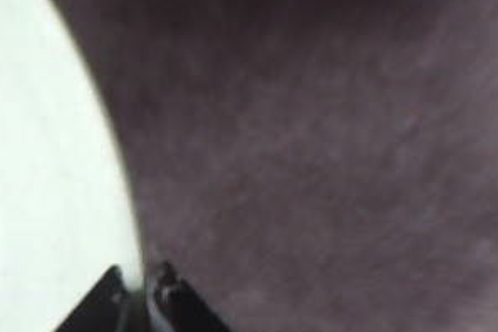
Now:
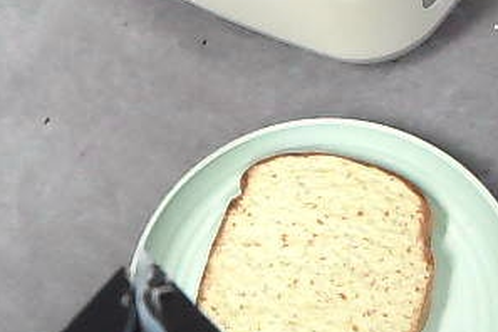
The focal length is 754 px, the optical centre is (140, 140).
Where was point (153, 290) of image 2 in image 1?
on the gripper
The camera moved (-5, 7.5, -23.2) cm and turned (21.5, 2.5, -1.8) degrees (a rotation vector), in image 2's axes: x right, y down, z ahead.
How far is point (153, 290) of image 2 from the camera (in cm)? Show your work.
In image 1: it moves with the camera, so can't triangulate
Depth ≈ 11.7 cm
